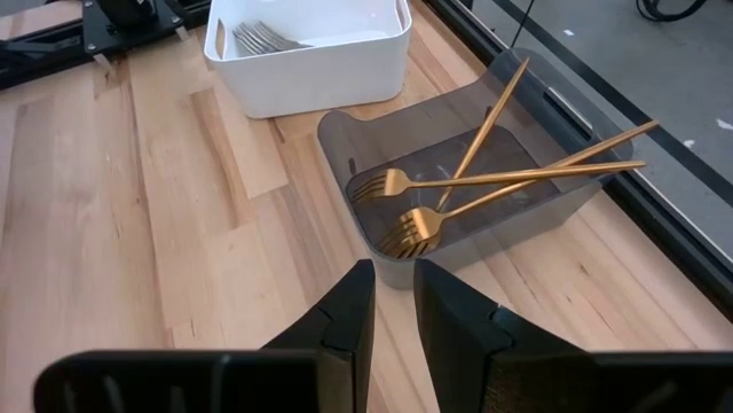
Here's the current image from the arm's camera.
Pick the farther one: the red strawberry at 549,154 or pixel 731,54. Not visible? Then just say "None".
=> None
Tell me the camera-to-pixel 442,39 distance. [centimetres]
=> 44.5 centimeters
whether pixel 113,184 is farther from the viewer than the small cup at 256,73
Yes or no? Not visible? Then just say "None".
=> None
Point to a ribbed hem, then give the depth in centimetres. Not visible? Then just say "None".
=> None
